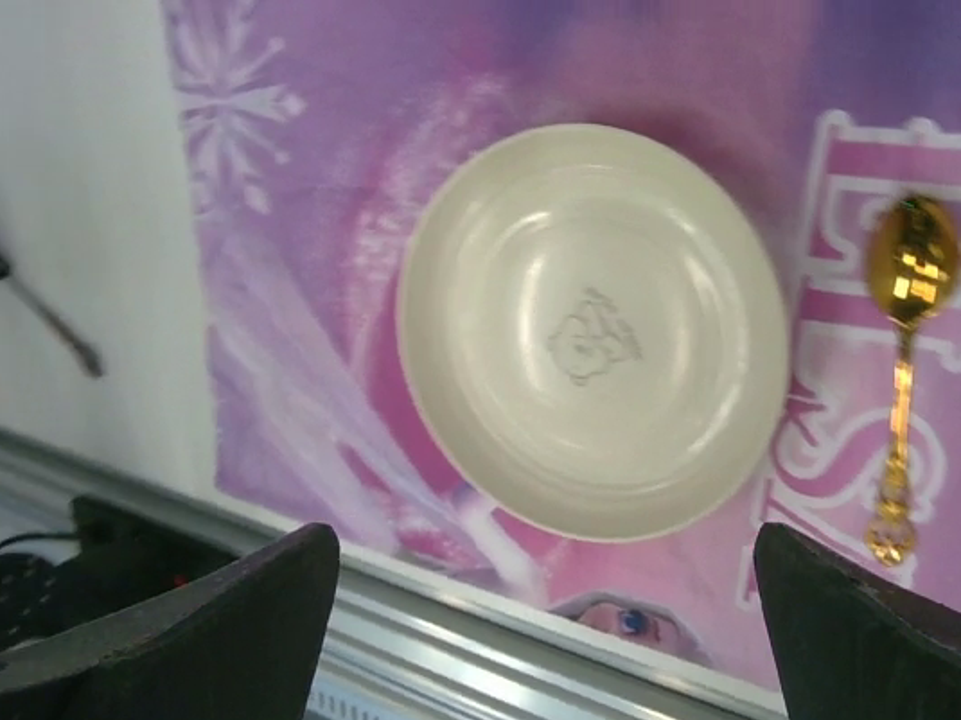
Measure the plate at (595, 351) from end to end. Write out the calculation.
Real size: about 19.5 cm
Edge pixels: (475, 156), (710, 509)
Apparent size = sqrt((710 - 475)^2 + (509 - 156)^2) = 424 px
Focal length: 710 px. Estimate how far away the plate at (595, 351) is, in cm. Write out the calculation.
Depth = focal length * real size / apparent size = 710 * 19.5 / 424 = 32.7 cm
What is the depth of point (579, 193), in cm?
32.2
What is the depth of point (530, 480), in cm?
38.1
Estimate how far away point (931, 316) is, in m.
0.280
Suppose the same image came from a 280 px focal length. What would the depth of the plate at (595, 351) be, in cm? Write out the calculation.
Depth = focal length * real size / apparent size = 280 * 19.5 / 424 = 12.9 cm
